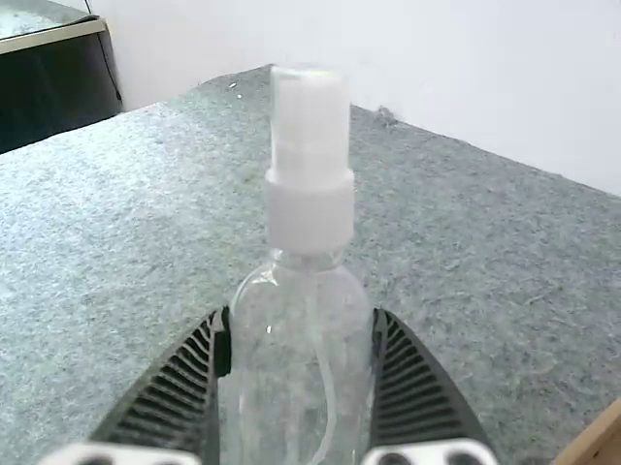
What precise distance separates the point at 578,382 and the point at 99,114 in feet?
3.941

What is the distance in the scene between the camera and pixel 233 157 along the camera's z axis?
1.582ft

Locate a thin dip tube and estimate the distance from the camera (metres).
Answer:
(331, 402), 0.127 metres

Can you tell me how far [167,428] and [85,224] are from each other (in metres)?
0.363

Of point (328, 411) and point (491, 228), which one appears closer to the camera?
point (328, 411)

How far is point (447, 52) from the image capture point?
1.518 feet

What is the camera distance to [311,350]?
0.392ft

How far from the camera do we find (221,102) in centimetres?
60.3

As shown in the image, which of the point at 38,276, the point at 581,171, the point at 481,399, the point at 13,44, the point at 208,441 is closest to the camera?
the point at 208,441

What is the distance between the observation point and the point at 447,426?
0.083 meters

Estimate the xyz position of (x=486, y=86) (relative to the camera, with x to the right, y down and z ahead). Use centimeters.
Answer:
(17.1, -15.0, 44.9)

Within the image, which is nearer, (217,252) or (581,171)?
(217,252)

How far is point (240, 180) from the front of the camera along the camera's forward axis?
44.4 cm

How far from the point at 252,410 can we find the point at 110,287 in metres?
0.243

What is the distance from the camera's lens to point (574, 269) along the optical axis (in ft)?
1.080

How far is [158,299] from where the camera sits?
0.318 meters

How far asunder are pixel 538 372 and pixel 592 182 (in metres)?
0.240

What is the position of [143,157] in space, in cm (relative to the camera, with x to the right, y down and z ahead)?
(-19.6, -8.5, 48.9)
